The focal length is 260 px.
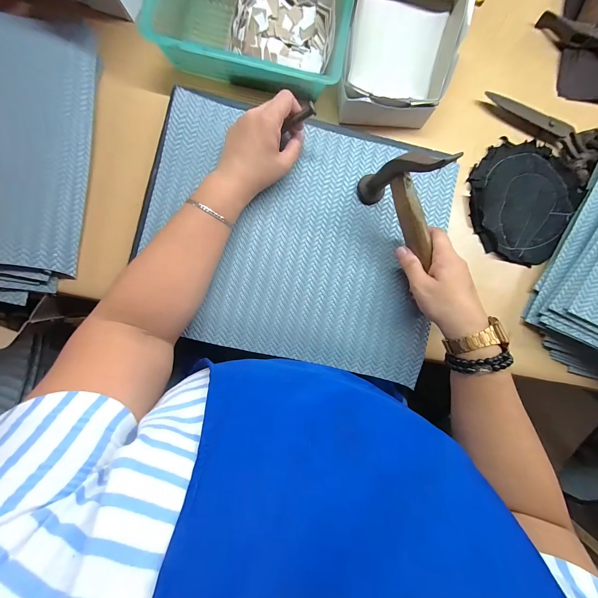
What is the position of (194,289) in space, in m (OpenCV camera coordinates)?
(-0.122, -0.012, 0.302)

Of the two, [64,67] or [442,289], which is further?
[64,67]

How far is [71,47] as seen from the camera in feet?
1.11

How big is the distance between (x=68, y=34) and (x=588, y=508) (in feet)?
4.60

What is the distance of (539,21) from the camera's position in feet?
1.33

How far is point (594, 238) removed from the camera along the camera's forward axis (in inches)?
14.27

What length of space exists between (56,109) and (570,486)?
4.312ft

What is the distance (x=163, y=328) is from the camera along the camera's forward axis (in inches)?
10.97

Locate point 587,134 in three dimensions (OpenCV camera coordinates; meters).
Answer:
(0.434, -0.248, 0.394)

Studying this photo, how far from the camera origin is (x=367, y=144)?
362mm

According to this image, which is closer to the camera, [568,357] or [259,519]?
[259,519]

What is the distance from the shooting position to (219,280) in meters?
0.33

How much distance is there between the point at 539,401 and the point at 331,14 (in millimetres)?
871

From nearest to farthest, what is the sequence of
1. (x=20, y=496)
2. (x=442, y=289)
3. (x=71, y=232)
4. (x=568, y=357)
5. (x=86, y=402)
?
1. (x=20, y=496)
2. (x=86, y=402)
3. (x=442, y=289)
4. (x=71, y=232)
5. (x=568, y=357)

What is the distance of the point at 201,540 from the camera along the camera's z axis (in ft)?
0.40

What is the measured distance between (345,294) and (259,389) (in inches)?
7.45

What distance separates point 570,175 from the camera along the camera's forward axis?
39.9 centimetres

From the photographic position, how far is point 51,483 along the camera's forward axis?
0.454ft

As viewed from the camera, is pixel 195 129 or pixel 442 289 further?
pixel 195 129

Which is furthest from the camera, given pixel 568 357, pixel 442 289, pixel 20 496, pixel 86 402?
pixel 568 357

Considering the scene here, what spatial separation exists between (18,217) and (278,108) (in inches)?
13.22

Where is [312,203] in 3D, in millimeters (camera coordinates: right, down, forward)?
(18, -129, 353)

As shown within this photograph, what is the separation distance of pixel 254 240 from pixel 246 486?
268mm
